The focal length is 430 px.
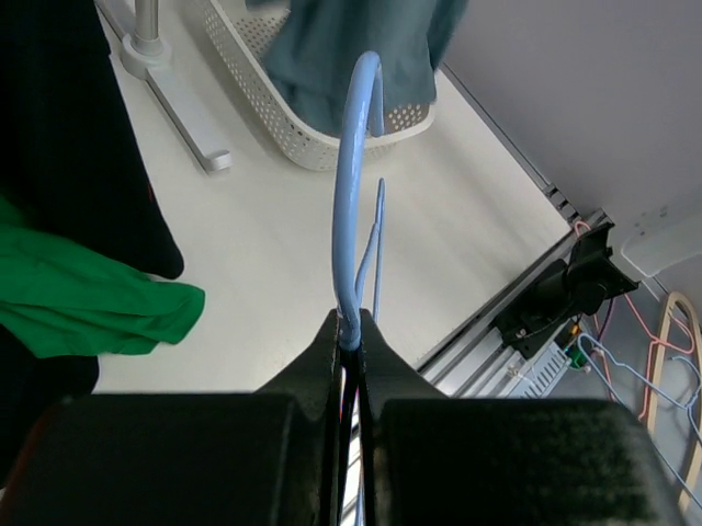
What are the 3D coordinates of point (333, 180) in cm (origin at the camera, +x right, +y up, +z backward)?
(-2.8, 11.6, -57.7)

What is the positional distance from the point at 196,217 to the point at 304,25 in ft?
0.82

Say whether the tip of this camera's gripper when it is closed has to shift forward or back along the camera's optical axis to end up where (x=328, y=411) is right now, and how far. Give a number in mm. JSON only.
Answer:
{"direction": "back", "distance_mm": 84}

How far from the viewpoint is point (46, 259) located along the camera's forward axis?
1.104 feet

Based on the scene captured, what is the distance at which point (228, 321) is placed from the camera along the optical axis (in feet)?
1.44

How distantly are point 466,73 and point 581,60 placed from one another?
22.6 centimetres

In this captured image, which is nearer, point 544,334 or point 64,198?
point 64,198

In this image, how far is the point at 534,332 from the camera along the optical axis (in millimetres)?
579

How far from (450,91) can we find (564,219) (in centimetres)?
31.1

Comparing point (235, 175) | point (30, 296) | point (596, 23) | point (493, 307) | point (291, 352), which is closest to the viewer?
point (30, 296)

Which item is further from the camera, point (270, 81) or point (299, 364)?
point (270, 81)

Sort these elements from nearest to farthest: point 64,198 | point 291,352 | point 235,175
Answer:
point 64,198 → point 291,352 → point 235,175

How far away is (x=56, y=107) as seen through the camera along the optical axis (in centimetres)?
23.3

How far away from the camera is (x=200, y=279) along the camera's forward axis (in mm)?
446

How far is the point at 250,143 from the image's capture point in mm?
548

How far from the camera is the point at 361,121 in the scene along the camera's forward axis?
0.09 m

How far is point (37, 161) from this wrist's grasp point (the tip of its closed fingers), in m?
0.24

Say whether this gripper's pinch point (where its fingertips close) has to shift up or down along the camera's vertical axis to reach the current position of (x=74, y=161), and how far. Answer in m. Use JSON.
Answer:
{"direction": "up", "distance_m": 0.083}

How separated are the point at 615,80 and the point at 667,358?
467 mm

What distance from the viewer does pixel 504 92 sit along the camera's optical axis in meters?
0.85

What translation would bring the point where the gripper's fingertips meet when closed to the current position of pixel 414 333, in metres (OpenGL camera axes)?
(0.074, -0.064, -0.372)

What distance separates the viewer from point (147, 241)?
0.34 metres

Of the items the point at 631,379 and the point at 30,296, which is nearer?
the point at 30,296

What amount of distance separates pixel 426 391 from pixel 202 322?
387 mm

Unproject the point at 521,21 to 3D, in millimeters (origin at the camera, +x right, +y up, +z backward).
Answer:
(303, 445, -770)

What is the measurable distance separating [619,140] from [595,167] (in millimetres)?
61

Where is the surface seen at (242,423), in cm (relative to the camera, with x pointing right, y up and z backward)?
(-0.9, -1.2, -3.3)
